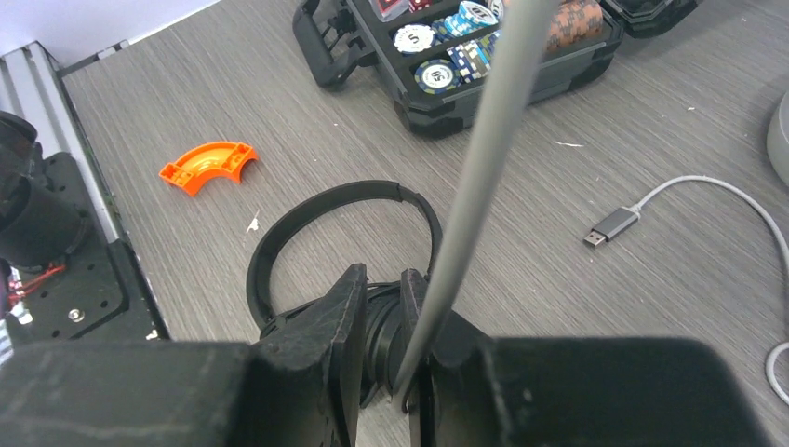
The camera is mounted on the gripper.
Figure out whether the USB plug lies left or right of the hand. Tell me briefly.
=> My answer: right.
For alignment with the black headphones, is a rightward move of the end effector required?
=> no
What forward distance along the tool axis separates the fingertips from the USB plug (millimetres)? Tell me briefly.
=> It's 127 mm.
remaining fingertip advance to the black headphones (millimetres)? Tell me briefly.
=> Something like 159 mm.
